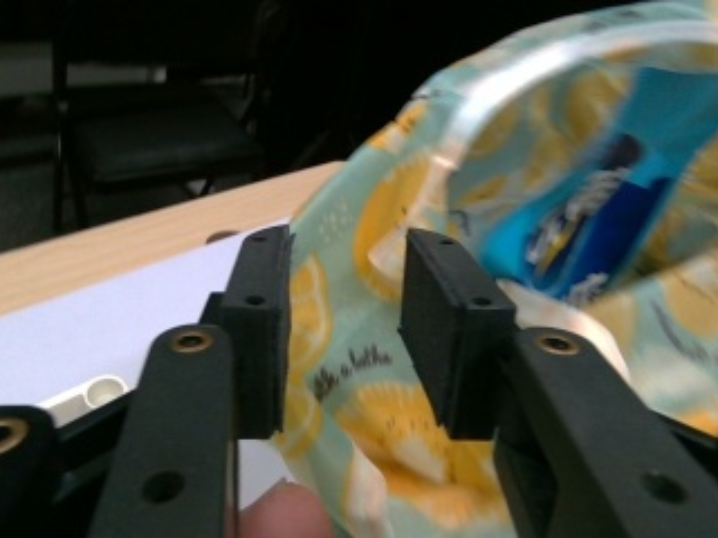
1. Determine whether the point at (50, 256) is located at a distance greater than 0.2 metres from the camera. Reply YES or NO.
YES
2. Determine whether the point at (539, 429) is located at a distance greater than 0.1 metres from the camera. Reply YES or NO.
NO
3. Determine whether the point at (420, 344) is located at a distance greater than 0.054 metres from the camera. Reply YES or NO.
YES
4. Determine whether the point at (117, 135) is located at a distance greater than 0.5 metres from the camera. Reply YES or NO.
YES
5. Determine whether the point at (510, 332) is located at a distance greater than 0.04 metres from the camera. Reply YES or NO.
YES
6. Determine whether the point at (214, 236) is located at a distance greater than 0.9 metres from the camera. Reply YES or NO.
NO
